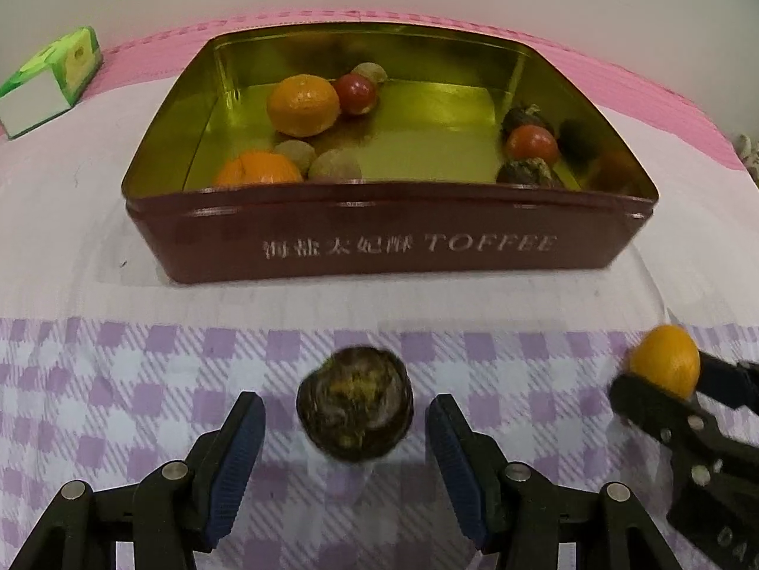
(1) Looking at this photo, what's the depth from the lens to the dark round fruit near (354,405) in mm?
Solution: approximately 103 mm
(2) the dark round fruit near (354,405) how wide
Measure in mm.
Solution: approximately 35 mm
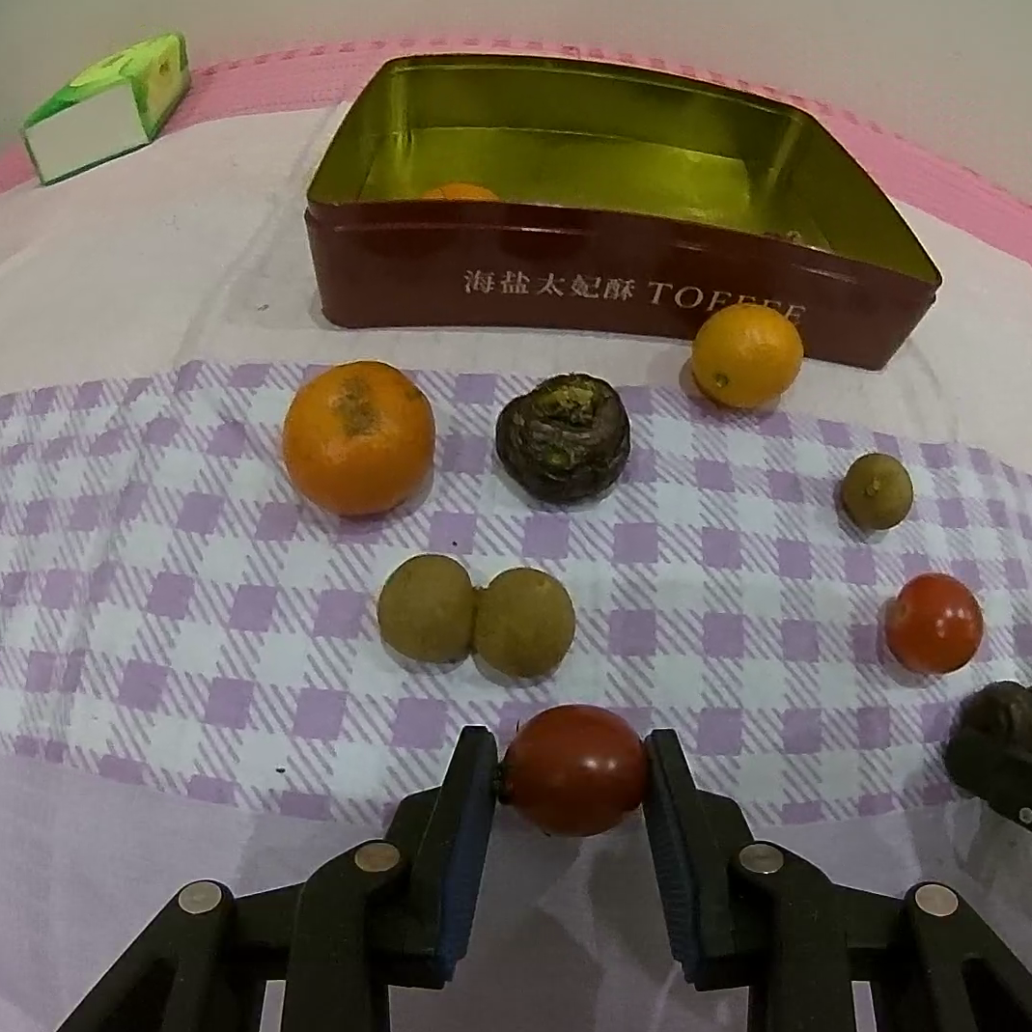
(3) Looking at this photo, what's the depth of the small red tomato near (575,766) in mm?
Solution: approximately 103 mm
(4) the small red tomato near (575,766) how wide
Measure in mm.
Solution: approximately 27 mm
